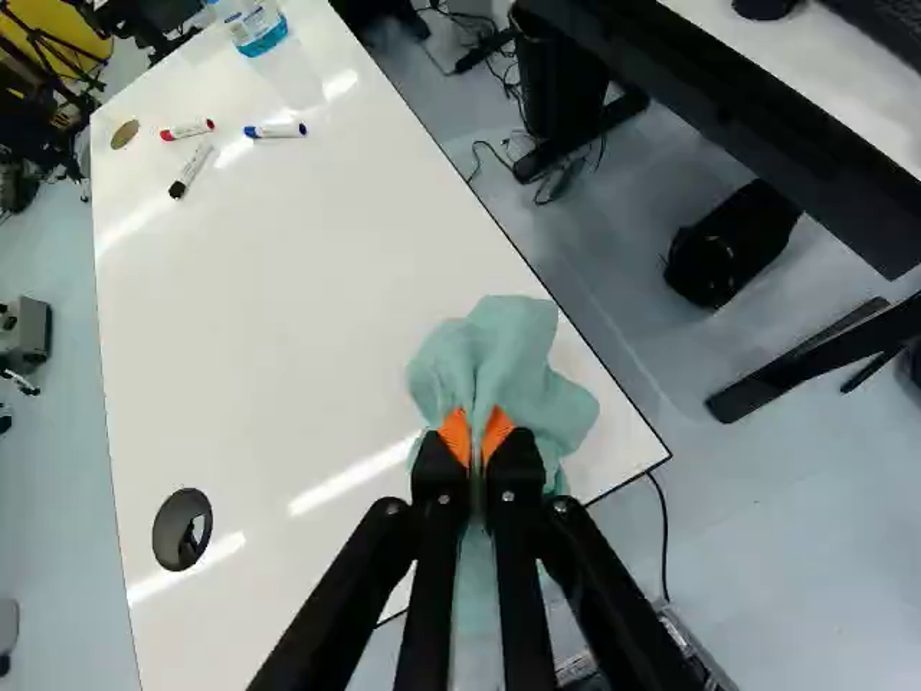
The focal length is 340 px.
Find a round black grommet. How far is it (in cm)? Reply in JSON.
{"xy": [183, 529], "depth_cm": 36.6}
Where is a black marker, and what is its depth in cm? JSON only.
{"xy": [189, 169], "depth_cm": 57.6}
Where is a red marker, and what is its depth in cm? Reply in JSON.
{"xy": [186, 130], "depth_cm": 61.8}
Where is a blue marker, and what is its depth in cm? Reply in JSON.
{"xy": [275, 130], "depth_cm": 55.5}
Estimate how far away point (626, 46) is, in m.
0.606
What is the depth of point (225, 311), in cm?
46.2
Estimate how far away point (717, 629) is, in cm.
85.1
